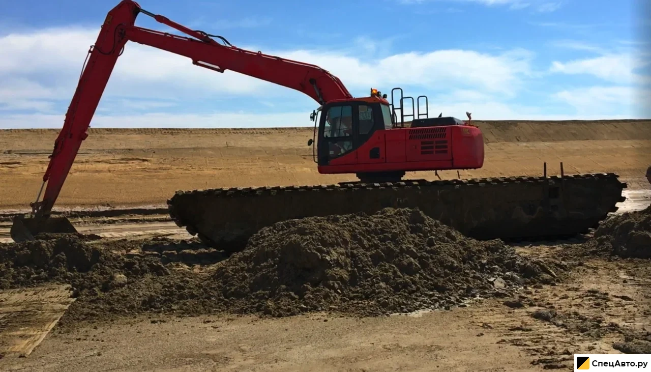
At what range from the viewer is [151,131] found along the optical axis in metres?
34.4

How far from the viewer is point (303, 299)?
7.32m

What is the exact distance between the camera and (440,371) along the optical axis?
5199 millimetres

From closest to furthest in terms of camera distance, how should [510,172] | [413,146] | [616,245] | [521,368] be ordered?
[521,368]
[616,245]
[413,146]
[510,172]

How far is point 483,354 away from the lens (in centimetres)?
554

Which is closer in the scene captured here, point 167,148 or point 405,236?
point 405,236

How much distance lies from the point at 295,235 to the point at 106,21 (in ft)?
22.2

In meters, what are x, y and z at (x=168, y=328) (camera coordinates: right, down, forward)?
(-1.61, 1.45, 6.69)

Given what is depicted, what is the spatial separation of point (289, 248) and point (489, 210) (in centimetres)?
530

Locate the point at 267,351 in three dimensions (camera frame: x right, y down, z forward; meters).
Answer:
(-0.52, 1.48, 5.85)

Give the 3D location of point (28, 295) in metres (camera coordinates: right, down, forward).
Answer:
(-3.63, 1.34, 8.02)

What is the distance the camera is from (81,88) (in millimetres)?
12148

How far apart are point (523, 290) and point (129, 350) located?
4515 millimetres

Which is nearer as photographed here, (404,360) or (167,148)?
(404,360)

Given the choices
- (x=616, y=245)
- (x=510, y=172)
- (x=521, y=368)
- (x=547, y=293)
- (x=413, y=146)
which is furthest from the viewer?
(x=510, y=172)

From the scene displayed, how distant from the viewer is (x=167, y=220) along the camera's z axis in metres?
17.0

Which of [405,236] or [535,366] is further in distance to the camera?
[405,236]

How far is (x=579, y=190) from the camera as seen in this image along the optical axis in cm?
1248

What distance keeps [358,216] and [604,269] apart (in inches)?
136

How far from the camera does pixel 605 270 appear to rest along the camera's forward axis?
892 centimetres

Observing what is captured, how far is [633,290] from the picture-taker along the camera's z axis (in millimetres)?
7699

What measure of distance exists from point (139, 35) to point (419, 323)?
8434 millimetres

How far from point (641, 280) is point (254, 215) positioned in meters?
5.90
